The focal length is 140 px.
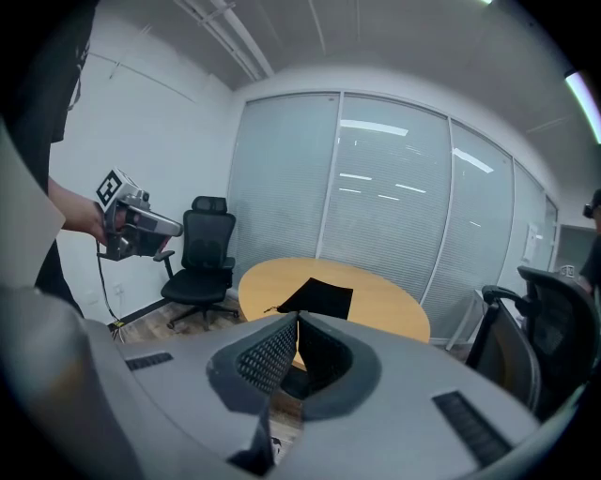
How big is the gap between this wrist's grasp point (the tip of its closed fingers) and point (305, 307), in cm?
45.5

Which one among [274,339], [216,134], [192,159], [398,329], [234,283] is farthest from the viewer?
[234,283]

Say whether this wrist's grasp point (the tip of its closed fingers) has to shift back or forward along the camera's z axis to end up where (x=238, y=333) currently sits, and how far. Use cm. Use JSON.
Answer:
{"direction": "back", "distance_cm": 4.2}

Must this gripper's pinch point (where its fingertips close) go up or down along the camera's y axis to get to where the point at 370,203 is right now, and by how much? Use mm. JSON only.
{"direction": "up", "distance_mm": 376}

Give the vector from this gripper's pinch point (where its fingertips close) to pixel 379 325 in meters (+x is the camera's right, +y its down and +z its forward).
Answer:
(0.309, 0.261, 0.344)

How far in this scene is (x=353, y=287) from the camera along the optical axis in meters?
0.75

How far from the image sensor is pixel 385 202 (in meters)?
1.03

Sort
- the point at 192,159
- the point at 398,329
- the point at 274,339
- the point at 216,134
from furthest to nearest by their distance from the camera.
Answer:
the point at 216,134, the point at 192,159, the point at 398,329, the point at 274,339

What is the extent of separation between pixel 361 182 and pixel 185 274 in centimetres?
170.8

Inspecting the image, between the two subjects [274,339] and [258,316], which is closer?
[274,339]

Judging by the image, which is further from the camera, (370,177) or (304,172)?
(304,172)

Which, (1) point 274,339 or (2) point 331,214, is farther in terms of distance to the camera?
(2) point 331,214

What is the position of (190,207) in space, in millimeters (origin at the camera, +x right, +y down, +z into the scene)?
(-1045, -339, 1130)

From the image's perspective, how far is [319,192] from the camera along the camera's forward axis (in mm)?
1172

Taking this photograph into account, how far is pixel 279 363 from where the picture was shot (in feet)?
0.23

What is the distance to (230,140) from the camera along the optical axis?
4.117 ft

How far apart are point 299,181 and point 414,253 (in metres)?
1.20

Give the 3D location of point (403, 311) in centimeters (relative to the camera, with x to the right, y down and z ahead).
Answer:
(49.1, 32.7, 54.6)

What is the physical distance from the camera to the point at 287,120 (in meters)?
1.12

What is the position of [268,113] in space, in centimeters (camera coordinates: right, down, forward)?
(-33.3, -135.4, 115.5)

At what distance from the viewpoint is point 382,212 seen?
3.451 ft

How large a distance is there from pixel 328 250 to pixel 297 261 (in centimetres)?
32.4

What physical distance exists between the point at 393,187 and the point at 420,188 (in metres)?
0.24

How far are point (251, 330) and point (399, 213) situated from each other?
1301 millimetres

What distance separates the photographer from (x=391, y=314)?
52.4cm

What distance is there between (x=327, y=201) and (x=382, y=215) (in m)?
0.48

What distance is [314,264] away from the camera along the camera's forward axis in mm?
1044
